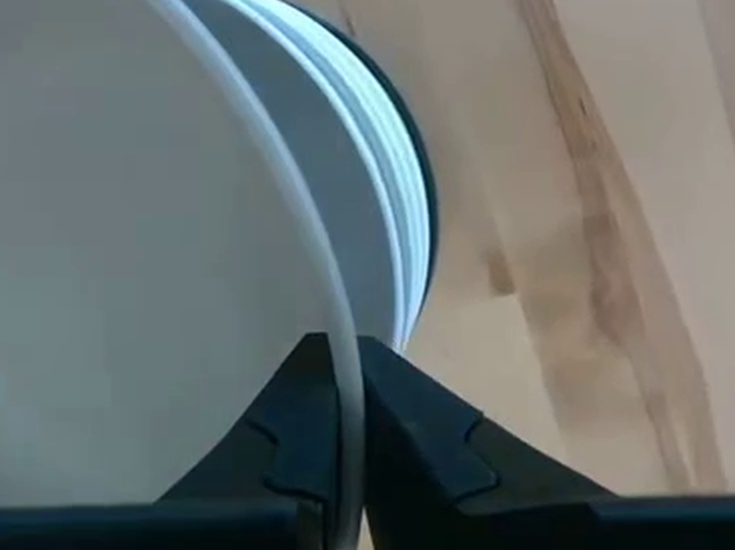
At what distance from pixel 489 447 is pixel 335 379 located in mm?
24

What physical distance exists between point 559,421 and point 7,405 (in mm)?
228

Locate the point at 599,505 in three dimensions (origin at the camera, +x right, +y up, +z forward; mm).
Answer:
(14, -14, 42)

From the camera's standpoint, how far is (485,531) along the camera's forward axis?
56 millimetres

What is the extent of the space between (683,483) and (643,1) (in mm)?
197

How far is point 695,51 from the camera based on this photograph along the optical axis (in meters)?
0.25

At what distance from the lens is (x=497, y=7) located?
0.840 feet

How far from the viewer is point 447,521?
2.50 inches

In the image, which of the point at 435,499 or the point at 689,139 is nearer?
the point at 435,499

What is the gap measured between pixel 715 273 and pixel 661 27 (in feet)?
0.32

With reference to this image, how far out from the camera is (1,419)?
149 mm

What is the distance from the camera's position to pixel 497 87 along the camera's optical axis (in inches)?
10.41

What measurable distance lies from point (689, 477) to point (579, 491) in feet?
0.87

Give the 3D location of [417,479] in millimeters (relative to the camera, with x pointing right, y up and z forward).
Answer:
(5, -22, 72)

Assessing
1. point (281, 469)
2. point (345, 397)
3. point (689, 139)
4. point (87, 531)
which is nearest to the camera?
point (87, 531)

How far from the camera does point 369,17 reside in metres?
0.27

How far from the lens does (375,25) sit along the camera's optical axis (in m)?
0.27

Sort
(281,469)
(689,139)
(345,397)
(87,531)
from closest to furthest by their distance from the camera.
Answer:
1. (87,531)
2. (281,469)
3. (345,397)
4. (689,139)

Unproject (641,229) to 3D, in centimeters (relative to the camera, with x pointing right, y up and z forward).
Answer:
(10.6, 1.8, 26.9)

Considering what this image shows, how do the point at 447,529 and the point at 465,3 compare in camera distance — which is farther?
the point at 465,3

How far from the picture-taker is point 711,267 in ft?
0.88

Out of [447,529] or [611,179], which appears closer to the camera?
[447,529]

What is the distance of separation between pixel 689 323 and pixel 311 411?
0.24 m
